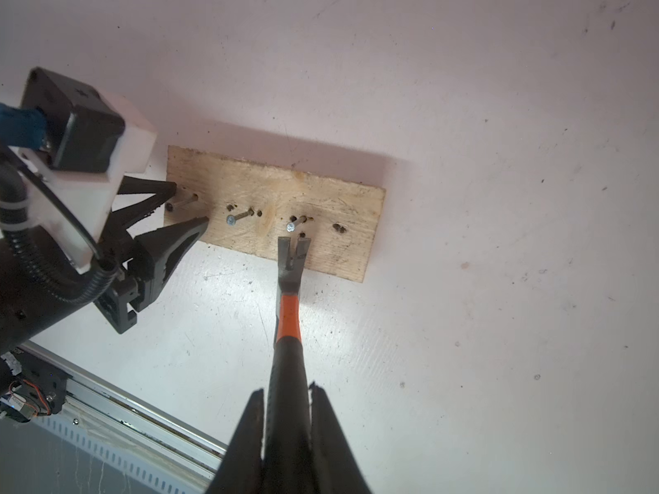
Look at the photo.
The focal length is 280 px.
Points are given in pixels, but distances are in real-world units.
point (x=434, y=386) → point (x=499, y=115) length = 25.1 cm
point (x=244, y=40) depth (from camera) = 25.3 cm
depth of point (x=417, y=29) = 24.6 cm
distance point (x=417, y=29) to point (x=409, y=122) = 6.8 cm
